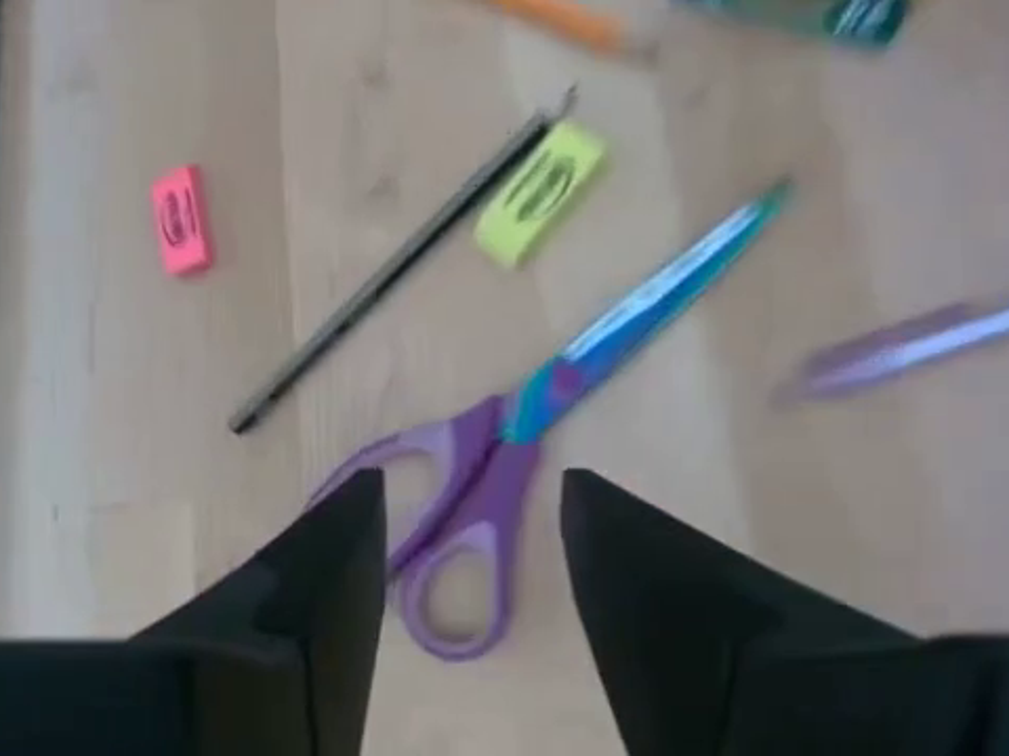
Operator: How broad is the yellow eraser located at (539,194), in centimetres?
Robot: about 2.2 cm
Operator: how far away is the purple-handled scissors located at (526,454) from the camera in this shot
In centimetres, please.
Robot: about 21.3 cm
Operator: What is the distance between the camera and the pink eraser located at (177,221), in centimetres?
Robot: about 27.5 cm
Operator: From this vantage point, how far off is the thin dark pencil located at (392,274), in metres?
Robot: about 0.243 m
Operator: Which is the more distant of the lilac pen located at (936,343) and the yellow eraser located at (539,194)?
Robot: the yellow eraser
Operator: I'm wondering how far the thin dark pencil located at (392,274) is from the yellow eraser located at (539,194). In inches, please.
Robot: about 2.3 in
